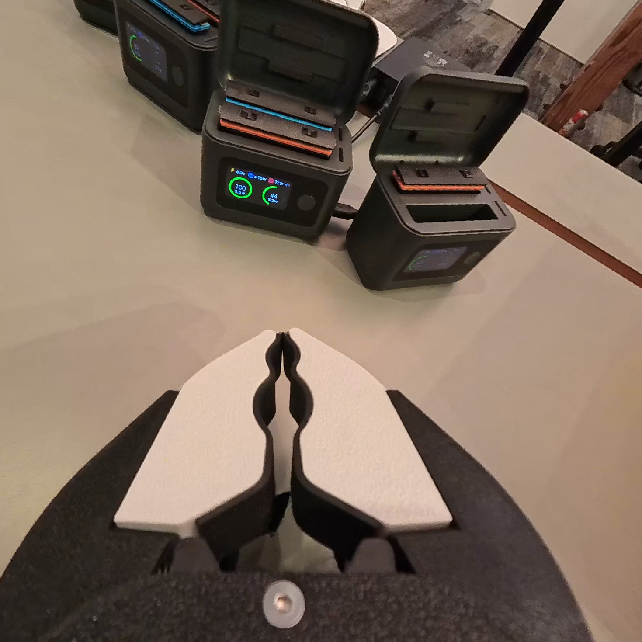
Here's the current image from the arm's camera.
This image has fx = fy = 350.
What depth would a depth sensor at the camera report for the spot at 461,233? 19.1 cm
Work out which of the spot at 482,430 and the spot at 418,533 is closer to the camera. the spot at 418,533
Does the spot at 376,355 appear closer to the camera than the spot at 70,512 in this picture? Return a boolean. false
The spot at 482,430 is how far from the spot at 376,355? 6.8 cm
